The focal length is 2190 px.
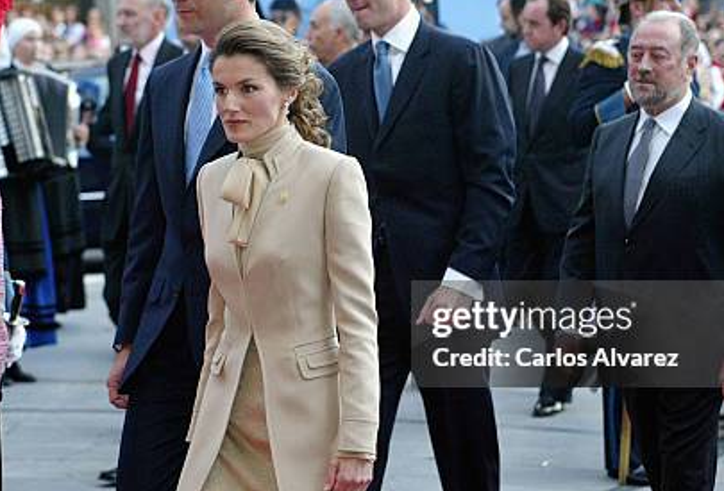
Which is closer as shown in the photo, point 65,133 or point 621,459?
point 621,459

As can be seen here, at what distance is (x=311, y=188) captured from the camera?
5.12 meters

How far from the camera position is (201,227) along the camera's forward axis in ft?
19.1

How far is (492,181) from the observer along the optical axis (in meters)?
6.84

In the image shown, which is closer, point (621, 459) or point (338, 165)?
point (338, 165)

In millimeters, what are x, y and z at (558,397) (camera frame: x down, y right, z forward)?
(755, 978, 10921)

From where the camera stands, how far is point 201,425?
516cm

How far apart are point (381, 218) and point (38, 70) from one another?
5.79 meters

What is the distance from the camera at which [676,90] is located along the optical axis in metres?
7.01

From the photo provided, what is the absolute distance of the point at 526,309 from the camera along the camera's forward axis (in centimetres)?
1172

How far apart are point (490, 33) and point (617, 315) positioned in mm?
26851

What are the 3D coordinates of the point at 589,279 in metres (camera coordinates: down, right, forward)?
(0.11, 0.75, 7.22)

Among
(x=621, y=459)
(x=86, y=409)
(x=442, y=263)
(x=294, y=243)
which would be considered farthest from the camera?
(x=86, y=409)

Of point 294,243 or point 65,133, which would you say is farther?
point 65,133

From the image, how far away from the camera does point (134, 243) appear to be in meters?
6.27

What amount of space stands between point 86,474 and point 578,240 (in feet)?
9.64

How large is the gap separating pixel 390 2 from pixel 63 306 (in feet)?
18.8

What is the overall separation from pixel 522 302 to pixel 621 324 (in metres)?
4.60

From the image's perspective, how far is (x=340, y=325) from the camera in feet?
16.5

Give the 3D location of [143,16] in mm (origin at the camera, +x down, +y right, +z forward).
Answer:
(-1203, -1147, 11467)

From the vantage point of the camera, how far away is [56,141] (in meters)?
12.1

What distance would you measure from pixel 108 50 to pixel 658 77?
16.8 metres

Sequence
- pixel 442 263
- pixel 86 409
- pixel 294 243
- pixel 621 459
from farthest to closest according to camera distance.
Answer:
pixel 86 409, pixel 621 459, pixel 442 263, pixel 294 243
